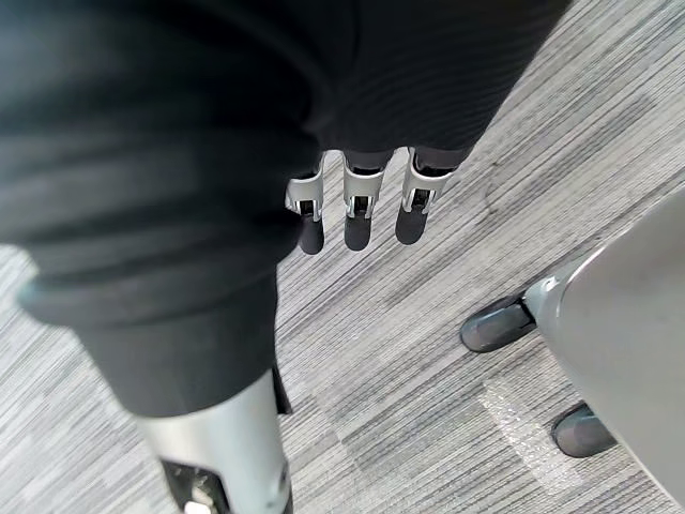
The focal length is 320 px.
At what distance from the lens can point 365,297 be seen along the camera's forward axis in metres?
0.608

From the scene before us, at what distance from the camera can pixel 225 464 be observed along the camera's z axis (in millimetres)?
63

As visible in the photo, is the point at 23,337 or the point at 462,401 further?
the point at 23,337

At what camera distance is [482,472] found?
0.530m

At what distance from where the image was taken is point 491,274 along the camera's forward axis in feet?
1.779

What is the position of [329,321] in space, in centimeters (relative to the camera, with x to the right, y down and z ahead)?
(-0.9, 9.9, 62.6)

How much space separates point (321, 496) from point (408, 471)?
0.174 m

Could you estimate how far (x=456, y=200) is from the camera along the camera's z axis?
0.567 meters

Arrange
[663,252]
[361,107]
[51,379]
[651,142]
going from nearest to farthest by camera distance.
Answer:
[361,107] < [663,252] < [651,142] < [51,379]

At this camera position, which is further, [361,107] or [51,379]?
[51,379]

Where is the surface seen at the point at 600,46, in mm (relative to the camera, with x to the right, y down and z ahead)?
(433, -364, 515)

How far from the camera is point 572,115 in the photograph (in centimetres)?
52.2

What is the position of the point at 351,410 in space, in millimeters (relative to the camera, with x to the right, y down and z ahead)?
(33, 260, 603)

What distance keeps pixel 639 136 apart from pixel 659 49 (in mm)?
146

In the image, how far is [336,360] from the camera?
61.7cm

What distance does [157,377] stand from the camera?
0.055 metres

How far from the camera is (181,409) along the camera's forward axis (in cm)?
5.8

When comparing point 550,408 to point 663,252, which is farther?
point 550,408

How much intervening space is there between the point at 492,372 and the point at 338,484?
0.346 m

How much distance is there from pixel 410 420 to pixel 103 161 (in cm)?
62.0

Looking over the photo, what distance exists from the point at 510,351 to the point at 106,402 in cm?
90.2

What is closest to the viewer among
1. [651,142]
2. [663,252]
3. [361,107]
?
[361,107]

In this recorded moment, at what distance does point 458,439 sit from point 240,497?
583 mm
